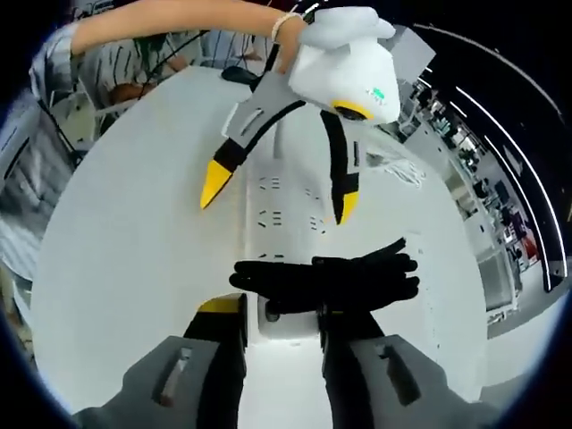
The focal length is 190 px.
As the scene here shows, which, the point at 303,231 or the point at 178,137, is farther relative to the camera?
the point at 178,137

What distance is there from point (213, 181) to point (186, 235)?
0.203 ft

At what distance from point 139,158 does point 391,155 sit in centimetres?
50.0

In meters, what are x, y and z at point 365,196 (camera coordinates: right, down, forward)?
(0.143, -0.032, 0.315)

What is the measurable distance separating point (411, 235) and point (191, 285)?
1.252 feet

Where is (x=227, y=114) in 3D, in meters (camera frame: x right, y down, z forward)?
(-0.104, -0.180, 0.298)

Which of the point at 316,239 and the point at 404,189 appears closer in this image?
the point at 316,239

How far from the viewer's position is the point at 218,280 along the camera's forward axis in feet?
0.54

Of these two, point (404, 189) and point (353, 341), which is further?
point (404, 189)

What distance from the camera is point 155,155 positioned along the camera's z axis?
20.1cm

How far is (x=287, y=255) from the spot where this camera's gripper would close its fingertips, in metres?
0.05

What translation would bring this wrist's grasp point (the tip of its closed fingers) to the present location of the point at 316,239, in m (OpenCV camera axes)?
(0.023, -0.028, 0.074)

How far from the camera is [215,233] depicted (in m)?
0.19

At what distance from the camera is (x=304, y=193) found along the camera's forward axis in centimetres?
22.1

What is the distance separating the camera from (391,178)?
0.40 metres

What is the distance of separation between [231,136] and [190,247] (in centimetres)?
11.2

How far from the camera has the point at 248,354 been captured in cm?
13.5

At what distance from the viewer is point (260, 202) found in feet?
0.65

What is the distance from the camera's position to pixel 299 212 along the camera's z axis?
201 millimetres

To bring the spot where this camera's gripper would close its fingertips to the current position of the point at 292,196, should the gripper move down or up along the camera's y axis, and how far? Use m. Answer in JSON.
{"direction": "up", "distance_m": 0.075}

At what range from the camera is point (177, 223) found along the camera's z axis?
0.571 ft

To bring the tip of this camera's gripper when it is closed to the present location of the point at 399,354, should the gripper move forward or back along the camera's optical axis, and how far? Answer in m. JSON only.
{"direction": "back", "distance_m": 0.084}

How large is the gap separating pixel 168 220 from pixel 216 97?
0.29 m

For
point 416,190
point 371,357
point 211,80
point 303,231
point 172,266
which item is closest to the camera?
point 371,357

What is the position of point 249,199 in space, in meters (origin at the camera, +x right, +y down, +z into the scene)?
(-0.037, -0.015, 0.199)

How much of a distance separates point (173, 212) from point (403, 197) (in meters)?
0.45

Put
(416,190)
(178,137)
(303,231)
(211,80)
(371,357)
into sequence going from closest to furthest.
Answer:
(371,357) → (303,231) → (178,137) → (211,80) → (416,190)
